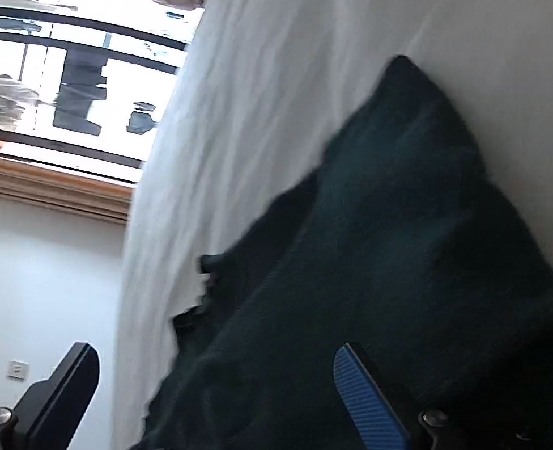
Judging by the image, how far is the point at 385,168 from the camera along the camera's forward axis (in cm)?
16.8

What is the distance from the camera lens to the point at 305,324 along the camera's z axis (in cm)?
20.3

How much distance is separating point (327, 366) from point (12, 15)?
2847 mm

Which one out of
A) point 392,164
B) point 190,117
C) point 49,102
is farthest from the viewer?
point 49,102

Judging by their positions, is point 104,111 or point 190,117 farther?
point 104,111

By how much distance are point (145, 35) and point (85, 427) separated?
241.3cm

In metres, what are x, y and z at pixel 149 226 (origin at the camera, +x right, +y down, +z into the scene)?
(-0.322, 0.002, 0.852)

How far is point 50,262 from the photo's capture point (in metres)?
1.81

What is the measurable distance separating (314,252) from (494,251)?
0.386 feet

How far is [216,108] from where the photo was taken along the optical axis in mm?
558

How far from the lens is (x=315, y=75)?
0.953ft

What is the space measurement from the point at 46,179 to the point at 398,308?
8.363 ft

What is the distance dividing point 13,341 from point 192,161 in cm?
147.6

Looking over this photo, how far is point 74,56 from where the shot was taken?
2025 millimetres

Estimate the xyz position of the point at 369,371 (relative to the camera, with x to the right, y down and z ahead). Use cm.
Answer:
(2.9, 4.2, 9.5)

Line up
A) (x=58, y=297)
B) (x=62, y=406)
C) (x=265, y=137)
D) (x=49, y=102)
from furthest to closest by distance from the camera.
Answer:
(x=49, y=102) → (x=58, y=297) → (x=265, y=137) → (x=62, y=406)

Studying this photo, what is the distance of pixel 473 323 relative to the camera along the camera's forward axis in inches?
4.18

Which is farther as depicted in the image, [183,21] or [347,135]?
[183,21]

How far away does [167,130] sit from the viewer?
104.1 cm

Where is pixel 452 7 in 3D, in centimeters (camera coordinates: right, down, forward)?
(10.8, -12.4, 15.4)

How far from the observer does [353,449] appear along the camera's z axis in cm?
14.1

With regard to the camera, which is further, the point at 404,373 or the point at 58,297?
the point at 58,297

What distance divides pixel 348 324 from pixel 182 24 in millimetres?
2530
